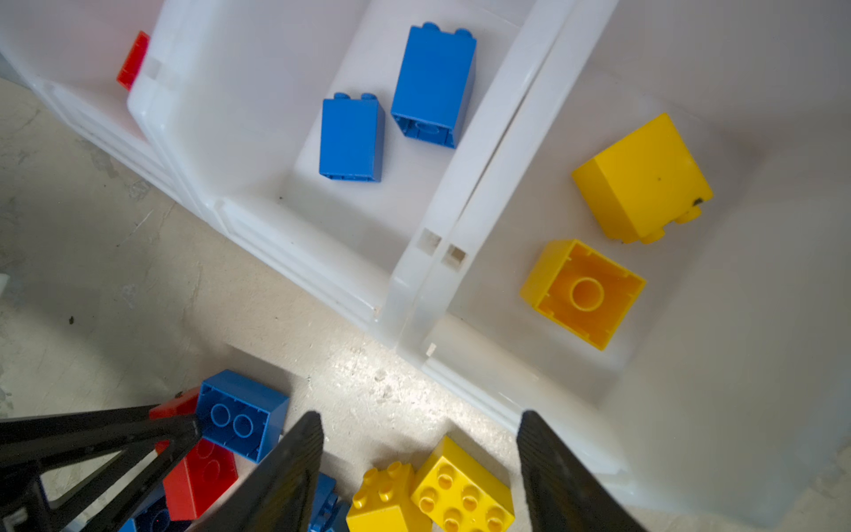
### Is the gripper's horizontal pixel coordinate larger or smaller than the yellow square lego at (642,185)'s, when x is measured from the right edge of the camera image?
larger

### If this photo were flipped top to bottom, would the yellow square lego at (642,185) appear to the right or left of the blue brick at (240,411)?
right

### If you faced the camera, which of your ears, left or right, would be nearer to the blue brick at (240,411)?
right

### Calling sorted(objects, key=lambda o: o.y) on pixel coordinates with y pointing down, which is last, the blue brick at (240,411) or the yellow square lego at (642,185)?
the blue brick

